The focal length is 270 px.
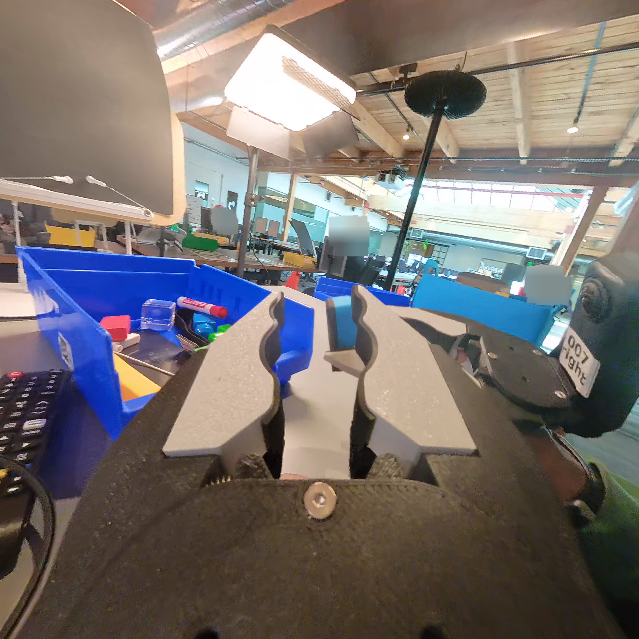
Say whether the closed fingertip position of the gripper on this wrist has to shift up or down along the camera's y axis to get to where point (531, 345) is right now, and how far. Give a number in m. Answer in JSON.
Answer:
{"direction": "down", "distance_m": 0.036}

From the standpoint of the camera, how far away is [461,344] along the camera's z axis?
21.9 centimetres

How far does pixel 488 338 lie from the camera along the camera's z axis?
0.20m

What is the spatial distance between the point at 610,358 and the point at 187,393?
207mm

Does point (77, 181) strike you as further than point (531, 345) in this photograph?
Yes

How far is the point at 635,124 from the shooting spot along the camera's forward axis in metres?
3.19

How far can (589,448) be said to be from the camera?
200.1cm

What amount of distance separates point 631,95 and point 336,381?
5251 millimetres

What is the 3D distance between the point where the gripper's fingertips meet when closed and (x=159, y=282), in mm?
386

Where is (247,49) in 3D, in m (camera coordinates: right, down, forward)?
(-0.791, -2.950, 2.929)

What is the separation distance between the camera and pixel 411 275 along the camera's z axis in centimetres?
489.9

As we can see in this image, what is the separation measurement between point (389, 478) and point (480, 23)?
2.58 m

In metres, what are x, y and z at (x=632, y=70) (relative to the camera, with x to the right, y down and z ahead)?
(3.253, -2.593, 2.786)

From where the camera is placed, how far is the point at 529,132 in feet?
13.81

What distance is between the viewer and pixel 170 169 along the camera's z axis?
1.774 ft

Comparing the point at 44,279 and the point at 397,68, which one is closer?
the point at 44,279

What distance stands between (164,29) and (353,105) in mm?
2721

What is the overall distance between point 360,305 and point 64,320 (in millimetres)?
251

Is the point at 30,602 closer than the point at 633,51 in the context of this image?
Yes

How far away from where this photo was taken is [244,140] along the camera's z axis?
0.70 m

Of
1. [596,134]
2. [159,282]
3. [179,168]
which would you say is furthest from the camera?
[596,134]

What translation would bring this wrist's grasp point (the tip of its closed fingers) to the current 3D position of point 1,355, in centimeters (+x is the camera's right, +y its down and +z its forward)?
(-33.0, 5.4, 12.6)

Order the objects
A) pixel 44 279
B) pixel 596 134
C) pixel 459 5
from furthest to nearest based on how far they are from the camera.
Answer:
pixel 596 134, pixel 459 5, pixel 44 279

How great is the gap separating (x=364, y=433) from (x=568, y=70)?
486.6cm

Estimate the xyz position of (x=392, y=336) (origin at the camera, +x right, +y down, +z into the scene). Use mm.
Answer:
(26, 6, 97)

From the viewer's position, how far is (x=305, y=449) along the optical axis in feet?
0.81

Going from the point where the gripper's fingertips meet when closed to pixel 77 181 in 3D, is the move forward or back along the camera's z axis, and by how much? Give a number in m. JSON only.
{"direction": "forward", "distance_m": 0.291}
